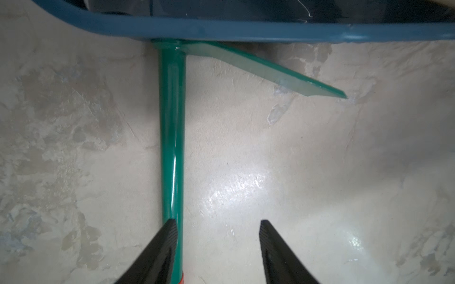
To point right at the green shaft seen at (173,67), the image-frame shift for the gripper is up.
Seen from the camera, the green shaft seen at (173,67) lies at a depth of 0.130 metres.
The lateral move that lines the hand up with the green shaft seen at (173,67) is 0.039 metres to the left.
